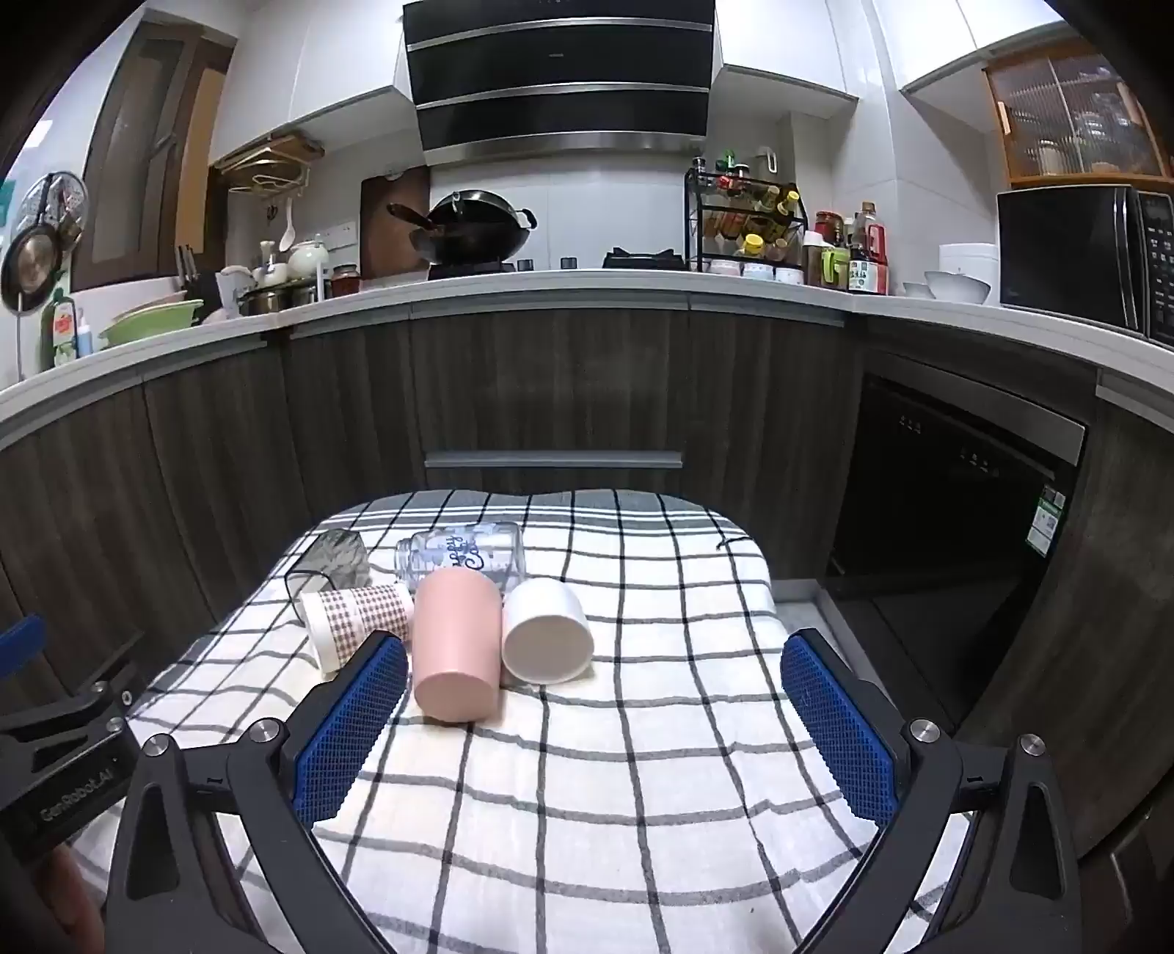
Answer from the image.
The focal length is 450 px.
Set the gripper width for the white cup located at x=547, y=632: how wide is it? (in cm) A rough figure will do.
6 centimeters
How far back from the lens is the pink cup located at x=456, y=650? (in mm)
281 millimeters
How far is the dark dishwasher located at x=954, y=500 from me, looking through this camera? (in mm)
562 millimeters
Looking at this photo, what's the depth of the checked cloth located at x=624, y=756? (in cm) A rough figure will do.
26 centimeters
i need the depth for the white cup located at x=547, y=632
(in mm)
311 millimeters
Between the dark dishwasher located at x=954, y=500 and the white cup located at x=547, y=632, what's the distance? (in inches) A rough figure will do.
27 inches
